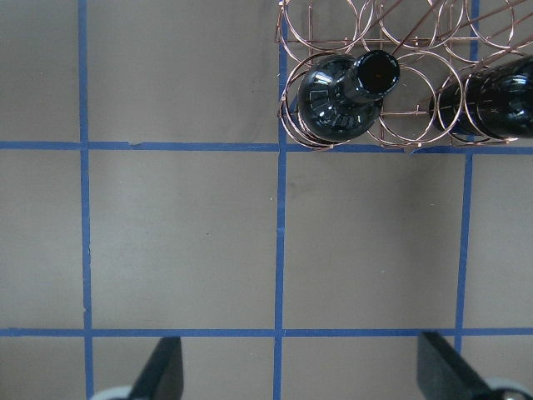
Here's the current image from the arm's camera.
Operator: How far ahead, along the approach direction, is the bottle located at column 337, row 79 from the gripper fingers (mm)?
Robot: 144 mm
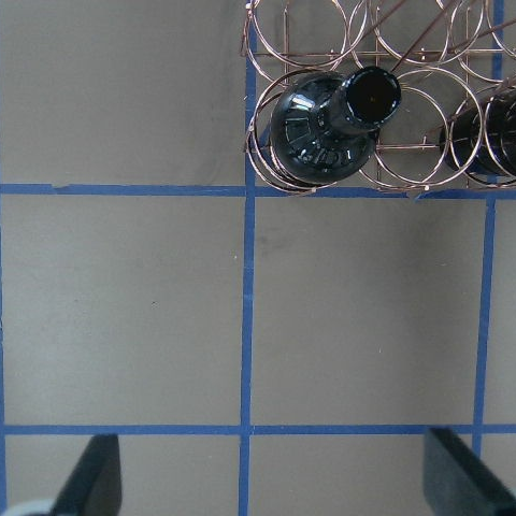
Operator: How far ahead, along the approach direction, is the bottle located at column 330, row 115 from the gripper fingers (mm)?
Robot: 111 mm
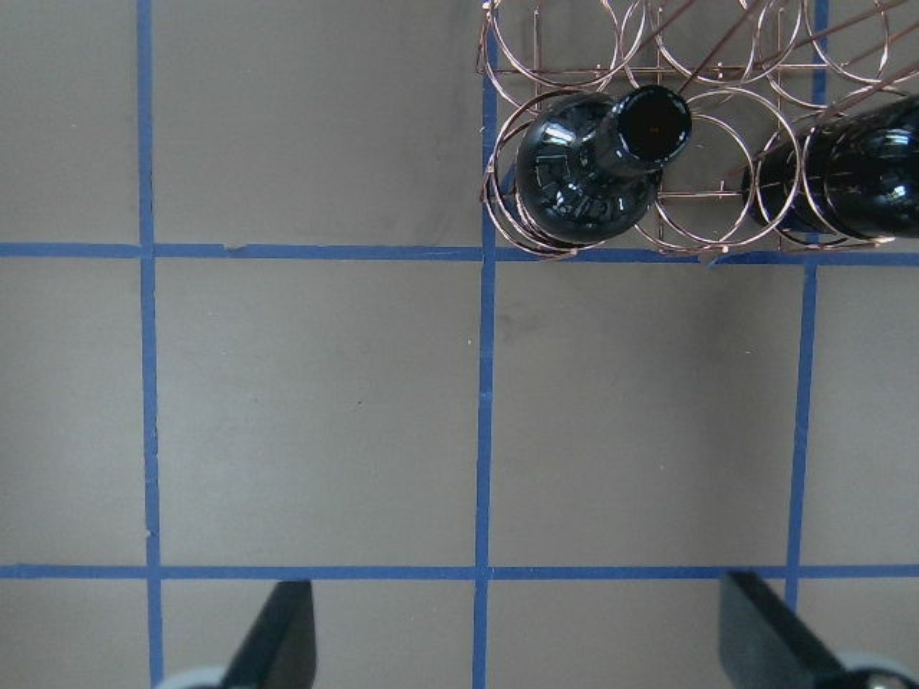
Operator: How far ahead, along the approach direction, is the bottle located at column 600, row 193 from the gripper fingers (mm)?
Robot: 151 mm
